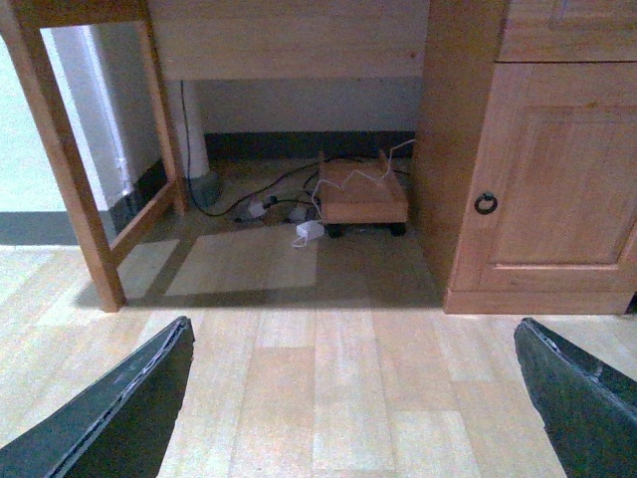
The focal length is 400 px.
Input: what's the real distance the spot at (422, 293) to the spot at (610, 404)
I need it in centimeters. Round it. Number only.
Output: 93
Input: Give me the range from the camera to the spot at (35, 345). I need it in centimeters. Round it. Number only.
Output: 84
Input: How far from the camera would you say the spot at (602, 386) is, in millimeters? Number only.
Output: 73
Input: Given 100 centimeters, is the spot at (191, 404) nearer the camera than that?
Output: yes
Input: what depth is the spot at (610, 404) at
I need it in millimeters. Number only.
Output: 71
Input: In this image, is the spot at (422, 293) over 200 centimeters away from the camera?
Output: no
